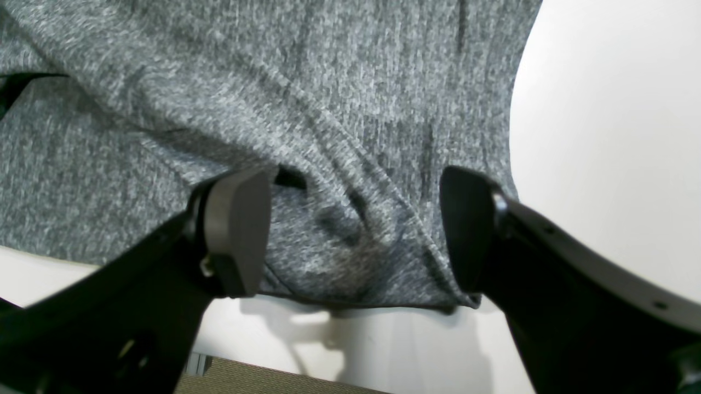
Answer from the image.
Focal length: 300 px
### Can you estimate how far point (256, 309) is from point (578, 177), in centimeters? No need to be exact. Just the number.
20

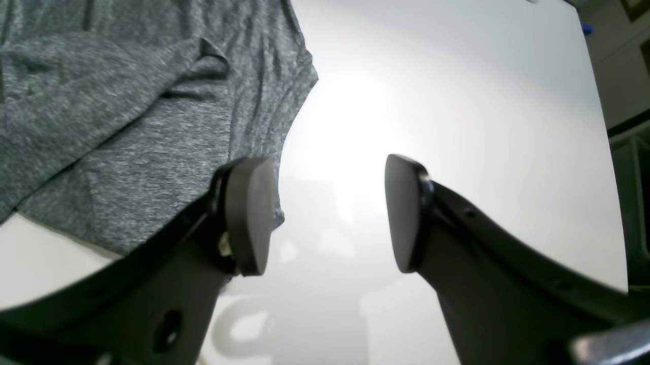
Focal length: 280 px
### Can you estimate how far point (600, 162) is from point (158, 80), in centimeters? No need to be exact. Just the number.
58

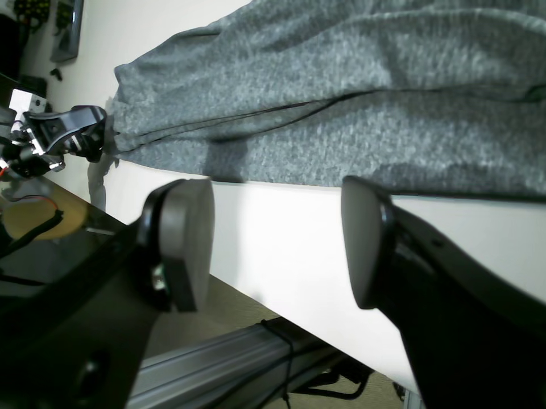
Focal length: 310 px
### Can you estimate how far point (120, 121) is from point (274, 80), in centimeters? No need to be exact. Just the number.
29

